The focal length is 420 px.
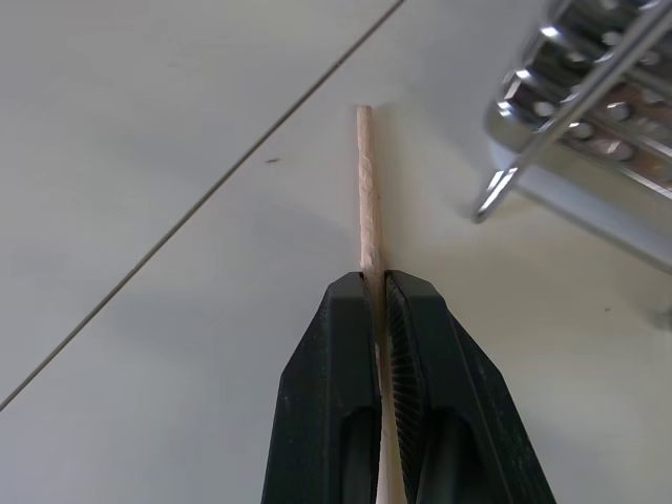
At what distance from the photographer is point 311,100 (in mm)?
118

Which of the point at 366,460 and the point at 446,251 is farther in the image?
the point at 446,251

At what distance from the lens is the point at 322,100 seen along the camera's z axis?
4.65 inches

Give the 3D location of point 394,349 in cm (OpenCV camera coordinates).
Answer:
(1.2, 1.9, 8.6)

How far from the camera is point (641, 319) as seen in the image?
100 mm

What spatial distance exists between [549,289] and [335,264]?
0.053 meters

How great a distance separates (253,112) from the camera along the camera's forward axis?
0.385 ft

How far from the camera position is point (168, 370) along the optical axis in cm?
9.8

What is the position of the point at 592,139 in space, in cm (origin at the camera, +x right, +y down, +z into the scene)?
(6.2, -2.8, 9.9)

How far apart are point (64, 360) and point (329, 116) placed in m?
0.093

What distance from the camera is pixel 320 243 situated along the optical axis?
0.104 metres

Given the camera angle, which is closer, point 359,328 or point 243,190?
point 359,328

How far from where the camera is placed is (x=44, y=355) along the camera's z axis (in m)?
0.101

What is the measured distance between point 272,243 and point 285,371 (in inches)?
1.74

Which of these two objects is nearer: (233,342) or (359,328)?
(359,328)

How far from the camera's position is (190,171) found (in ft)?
0.368

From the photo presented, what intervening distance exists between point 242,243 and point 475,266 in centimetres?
5.8

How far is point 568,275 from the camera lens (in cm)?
10.2

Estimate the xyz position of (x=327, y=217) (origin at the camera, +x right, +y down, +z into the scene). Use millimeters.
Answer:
(-2, -10, 106)

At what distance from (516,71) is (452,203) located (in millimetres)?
33

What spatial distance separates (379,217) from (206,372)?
57 millimetres
